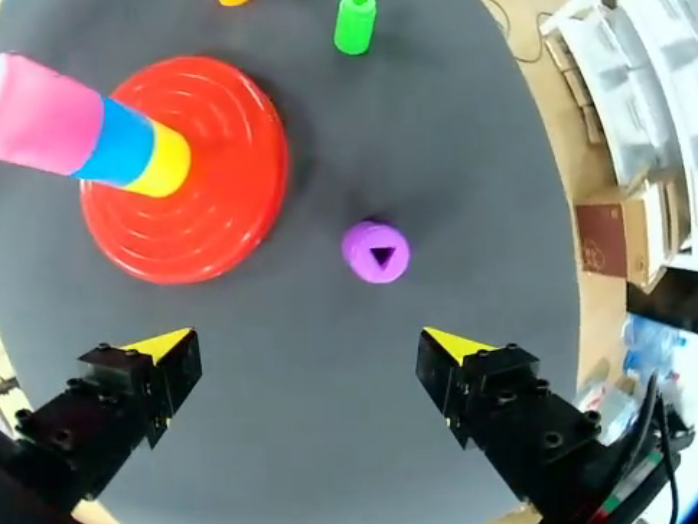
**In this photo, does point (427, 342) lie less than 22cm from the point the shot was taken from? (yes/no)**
yes

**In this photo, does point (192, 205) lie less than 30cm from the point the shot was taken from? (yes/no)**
yes

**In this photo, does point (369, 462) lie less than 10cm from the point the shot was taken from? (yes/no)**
no

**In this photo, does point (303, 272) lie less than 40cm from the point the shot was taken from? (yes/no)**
yes

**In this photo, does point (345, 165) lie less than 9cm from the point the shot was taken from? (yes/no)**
no

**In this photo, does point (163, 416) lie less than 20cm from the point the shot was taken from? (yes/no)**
yes

